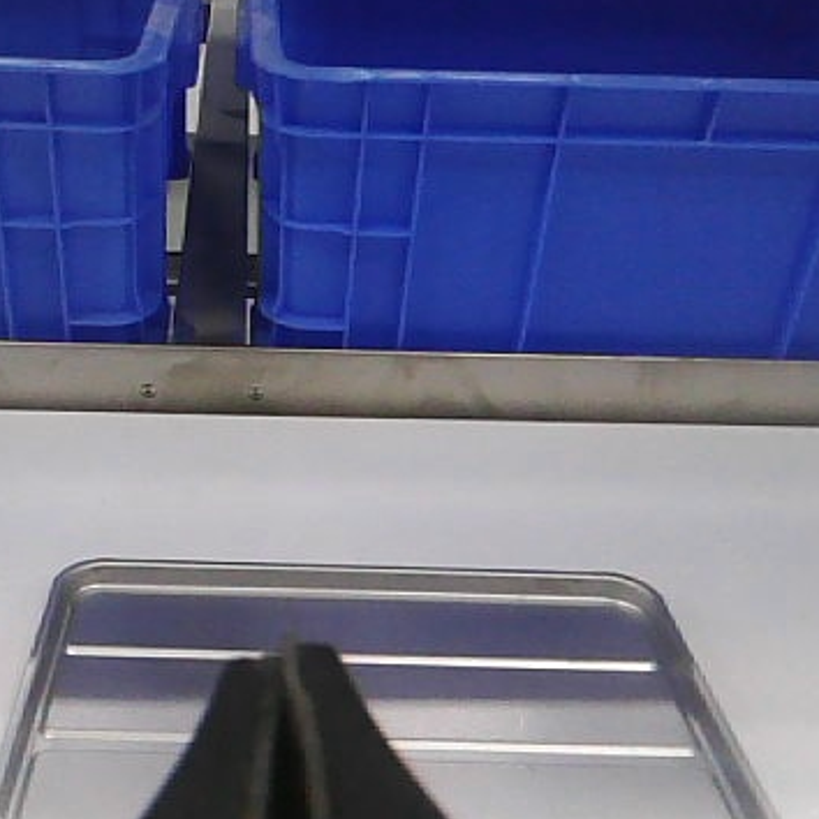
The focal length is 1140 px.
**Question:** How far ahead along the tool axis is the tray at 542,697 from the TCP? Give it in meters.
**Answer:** 0.245m.

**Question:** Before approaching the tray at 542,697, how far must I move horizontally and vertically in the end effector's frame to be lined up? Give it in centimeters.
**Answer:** 9.4cm right / 15.9cm down.

